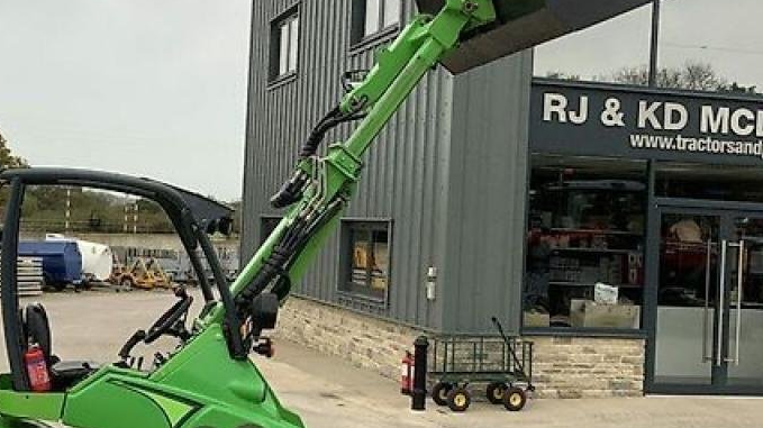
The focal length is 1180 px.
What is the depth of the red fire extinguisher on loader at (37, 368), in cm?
535.5
